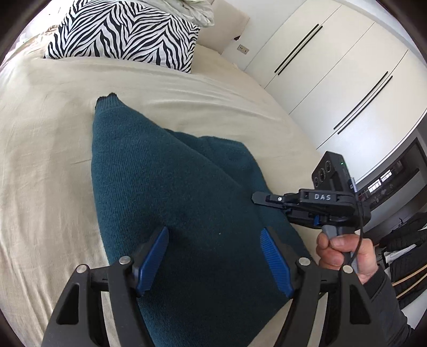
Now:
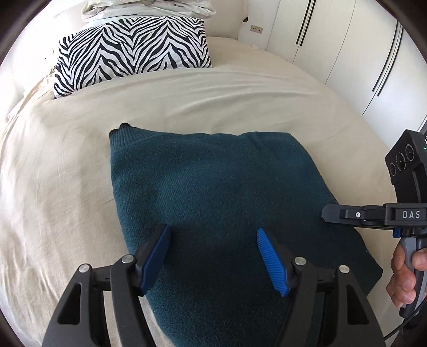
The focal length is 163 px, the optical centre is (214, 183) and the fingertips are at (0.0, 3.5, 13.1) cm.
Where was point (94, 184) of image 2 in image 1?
[66, 145]
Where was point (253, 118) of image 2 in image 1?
[213, 126]
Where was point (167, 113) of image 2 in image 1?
[142, 103]
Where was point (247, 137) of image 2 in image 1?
[206, 139]
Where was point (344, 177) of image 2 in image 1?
[284, 189]
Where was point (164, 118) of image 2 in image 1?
[139, 105]
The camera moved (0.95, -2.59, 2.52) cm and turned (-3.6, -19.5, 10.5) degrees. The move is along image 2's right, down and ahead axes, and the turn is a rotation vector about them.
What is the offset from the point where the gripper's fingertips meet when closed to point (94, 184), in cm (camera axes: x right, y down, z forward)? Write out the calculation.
In image 1: (66, 145)
Lens distortion: too large to triangulate
Depth by eye ~ 14.0 cm
Right of the camera ~ -12.8 cm
Down from the camera ~ 0.1 cm
From the fingertips = (right, down, depth) - fingertips = (-12.8, 0.1, 14.0) - (0.0, 3.5, 13.1) = (-12.8, -3.4, 0.9) cm
Between the fingers? no
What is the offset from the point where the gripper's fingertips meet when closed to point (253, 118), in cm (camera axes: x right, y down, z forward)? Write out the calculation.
In image 1: (213, 126)
Lens distortion: too large to triangulate
Depth by eye ~ 24.3 cm
Right of the camera ~ 6.3 cm
Down from the camera ~ -10.5 cm
From the fingertips = (right, down, depth) - fingertips = (6.3, -10.5, 24.3) - (0.0, 3.5, 13.1) = (6.3, -14.0, 11.2) cm
Between the fingers? no
